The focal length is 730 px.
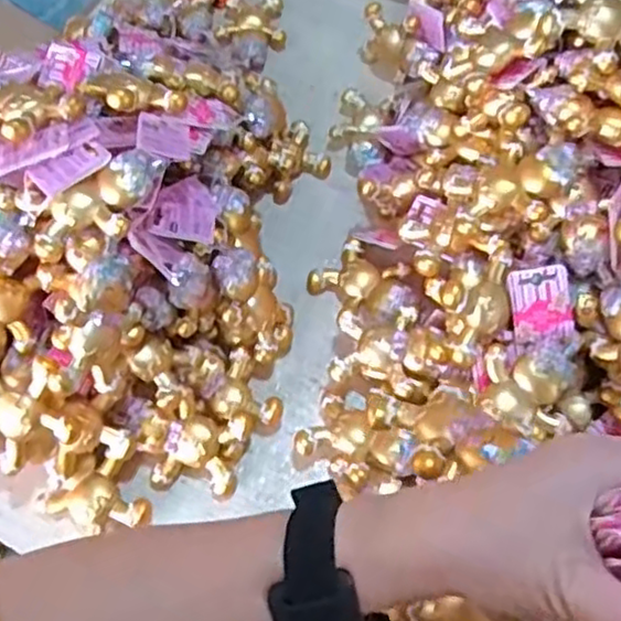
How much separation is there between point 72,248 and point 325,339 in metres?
0.265

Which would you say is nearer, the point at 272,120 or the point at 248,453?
the point at 248,453

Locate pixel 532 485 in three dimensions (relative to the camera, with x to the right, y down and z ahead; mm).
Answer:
(87, 68, 295)

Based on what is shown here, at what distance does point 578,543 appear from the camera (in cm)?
28.1

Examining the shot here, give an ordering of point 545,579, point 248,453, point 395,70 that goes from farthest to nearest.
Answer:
point 395,70
point 248,453
point 545,579

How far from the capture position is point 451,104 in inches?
28.17

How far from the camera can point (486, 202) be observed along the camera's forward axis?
2.009ft

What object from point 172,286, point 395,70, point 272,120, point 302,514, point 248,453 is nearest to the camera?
point 302,514

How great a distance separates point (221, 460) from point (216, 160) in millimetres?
281

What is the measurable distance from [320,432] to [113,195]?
264mm

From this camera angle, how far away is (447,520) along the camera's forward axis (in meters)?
0.300

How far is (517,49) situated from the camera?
628 millimetres

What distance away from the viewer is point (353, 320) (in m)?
0.676

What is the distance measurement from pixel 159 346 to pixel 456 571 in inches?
15.43

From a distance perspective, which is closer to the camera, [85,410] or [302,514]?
[302,514]

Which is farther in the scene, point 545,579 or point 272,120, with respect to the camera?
point 272,120

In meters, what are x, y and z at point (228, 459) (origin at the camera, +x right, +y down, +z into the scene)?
(-0.071, 0.129, 0.637)

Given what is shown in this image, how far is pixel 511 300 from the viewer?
0.597 meters

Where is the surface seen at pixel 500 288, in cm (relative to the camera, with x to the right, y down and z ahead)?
(15.3, -1.8, 59.8)

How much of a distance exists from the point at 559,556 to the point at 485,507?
0.102ft

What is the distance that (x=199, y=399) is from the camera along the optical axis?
2.157ft

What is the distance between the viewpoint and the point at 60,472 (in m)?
0.610

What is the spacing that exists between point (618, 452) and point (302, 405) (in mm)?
418
